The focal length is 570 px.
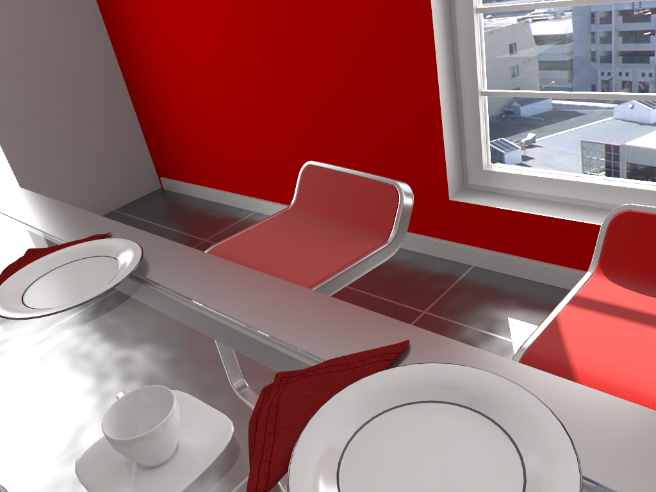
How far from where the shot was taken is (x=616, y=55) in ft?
6.13

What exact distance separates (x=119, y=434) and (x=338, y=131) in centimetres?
235

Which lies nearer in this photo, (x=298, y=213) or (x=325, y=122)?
(x=298, y=213)

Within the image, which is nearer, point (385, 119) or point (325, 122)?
point (385, 119)

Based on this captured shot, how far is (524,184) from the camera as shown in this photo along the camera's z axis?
2301 millimetres

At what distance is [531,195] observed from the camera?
7.64 feet

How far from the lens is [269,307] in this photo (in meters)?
0.68

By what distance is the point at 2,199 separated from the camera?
127cm

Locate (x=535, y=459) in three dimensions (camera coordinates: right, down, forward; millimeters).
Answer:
(153, 158, 420)

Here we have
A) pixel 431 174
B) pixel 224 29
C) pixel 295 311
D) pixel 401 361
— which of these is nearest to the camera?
pixel 401 361

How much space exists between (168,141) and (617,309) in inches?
134

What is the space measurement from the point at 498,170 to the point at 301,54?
1054mm

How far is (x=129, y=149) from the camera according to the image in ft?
13.1

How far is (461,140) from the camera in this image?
2.43 m

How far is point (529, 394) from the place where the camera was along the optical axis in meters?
0.47

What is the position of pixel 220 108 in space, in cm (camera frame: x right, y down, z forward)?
(-62, -79, 327)

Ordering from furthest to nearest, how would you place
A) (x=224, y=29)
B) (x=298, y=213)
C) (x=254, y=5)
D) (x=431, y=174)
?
(x=224, y=29)
(x=254, y=5)
(x=431, y=174)
(x=298, y=213)

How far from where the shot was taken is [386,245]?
51.2 inches

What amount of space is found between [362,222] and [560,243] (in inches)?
45.0

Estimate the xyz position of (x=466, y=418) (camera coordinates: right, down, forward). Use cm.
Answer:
(12, 14, 47)

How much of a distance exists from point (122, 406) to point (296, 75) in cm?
243

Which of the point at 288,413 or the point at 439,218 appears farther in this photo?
the point at 439,218

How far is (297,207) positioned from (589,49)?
1.17m
